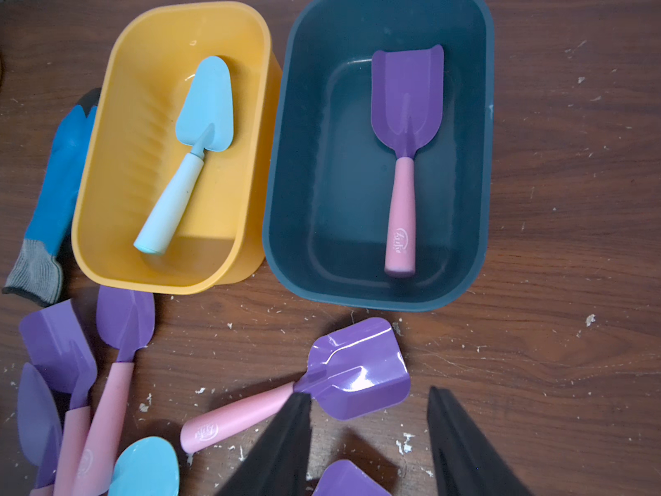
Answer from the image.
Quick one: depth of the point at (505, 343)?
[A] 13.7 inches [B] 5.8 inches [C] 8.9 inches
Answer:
C
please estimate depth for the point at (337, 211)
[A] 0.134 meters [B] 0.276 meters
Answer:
B
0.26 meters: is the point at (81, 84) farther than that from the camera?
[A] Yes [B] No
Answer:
A
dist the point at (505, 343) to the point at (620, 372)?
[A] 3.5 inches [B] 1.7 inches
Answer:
A
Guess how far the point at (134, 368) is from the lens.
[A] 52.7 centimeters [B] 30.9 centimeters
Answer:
B
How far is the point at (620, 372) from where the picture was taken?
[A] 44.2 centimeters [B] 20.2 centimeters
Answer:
B
